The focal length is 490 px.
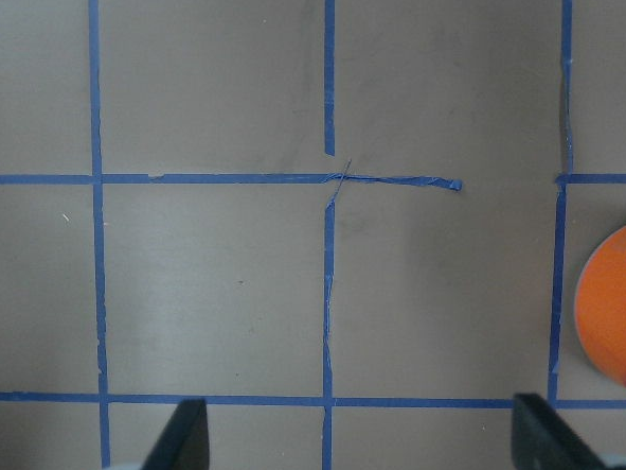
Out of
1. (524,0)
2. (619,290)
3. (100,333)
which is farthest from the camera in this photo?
(100,333)

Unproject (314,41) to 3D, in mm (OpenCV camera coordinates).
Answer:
(1, -195, 494)

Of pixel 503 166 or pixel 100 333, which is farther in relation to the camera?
pixel 100 333

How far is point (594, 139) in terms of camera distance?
1.615 ft

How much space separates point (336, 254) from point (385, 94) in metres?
0.170

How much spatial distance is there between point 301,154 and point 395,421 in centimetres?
30.3

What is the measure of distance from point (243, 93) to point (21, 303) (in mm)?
329

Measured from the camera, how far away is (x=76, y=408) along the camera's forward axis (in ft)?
1.790

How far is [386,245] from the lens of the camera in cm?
51.3

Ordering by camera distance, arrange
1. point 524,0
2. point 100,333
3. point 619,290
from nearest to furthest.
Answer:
point 619,290
point 524,0
point 100,333

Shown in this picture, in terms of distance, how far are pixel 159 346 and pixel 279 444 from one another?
0.168 m

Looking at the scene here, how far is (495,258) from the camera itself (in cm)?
50.9

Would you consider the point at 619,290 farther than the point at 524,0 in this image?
No

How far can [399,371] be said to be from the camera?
1.726 ft

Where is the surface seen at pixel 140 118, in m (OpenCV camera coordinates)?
(-0.178, -0.121, 0.509)

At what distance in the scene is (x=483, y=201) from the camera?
0.504m

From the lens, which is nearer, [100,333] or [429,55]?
[429,55]

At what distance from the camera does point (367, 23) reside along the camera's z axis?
490 millimetres

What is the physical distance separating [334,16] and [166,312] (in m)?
0.353

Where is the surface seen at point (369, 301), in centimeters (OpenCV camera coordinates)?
(5.9, 7.0, 52.0)

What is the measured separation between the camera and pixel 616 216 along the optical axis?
19.68 inches

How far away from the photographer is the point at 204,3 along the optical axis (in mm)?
495

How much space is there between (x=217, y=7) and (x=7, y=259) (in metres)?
0.346
